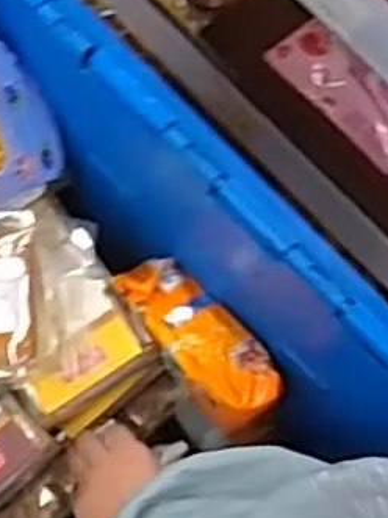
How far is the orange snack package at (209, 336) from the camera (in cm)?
59.5
